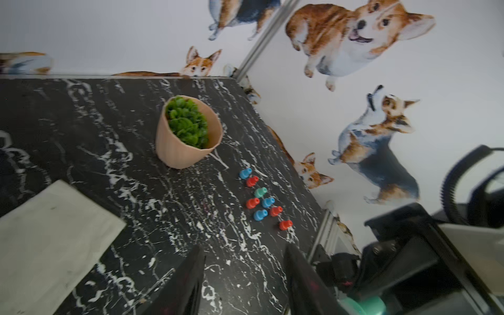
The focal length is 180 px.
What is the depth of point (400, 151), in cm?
59.8
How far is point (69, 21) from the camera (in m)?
0.338
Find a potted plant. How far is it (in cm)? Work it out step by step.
Pixel: (187, 131)
Opposite edges: (157, 126), (220, 141)
Span in the image = √((220 − 157)² + (141 − 126)²) = 65 px
Physical span ≈ 13.4 cm
Distance = focal length × physical span / span in the image = 180 × 13.4 / 65 = 37.1 cm
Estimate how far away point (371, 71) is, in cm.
58.8
